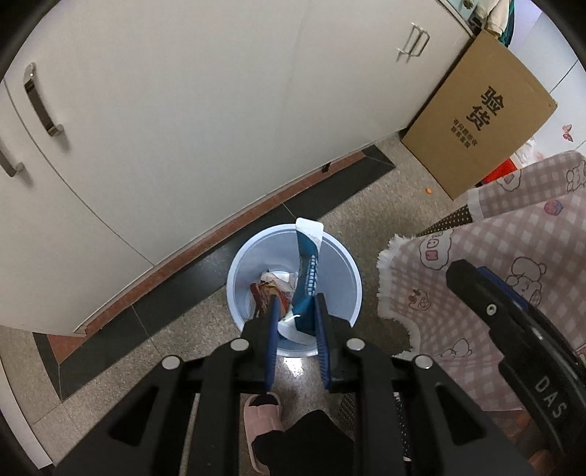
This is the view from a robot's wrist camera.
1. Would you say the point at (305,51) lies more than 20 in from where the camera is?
No.
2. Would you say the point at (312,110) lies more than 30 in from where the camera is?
No.
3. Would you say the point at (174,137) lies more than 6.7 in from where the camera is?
Yes.
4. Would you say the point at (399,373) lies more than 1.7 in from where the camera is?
Yes.
